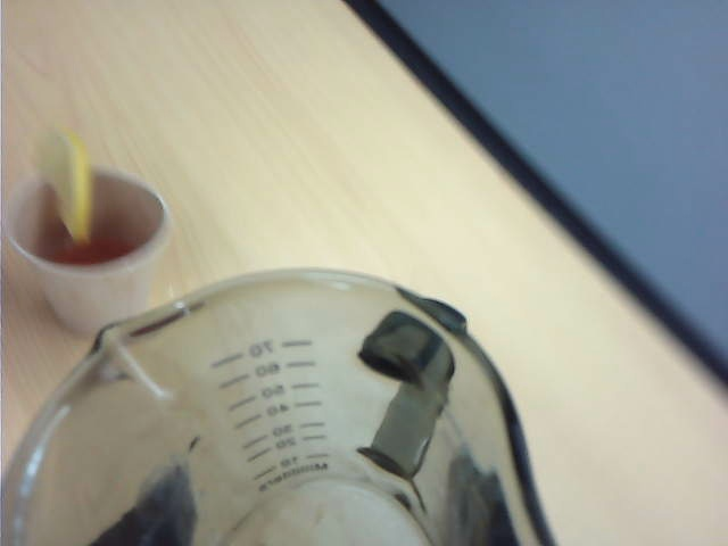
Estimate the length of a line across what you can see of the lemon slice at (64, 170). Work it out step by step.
Actual size ≈ 6.1 cm
Edges: (57, 130), (78, 242)
Size in the image = √((78 - 57)² + (242 - 130)²) = 114 px
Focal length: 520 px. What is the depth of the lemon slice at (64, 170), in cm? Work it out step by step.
Distance from the camera = focal length × actual size / size in the image = 520 × 6.1 / 114 = 27.8 cm
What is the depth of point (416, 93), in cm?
62.0
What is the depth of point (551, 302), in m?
0.48
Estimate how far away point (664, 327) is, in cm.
51.2
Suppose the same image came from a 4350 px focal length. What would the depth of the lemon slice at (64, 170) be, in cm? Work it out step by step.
Distance from the camera = focal length × actual size / size in the image = 4350 × 6.1 / 114 = 232.8 cm
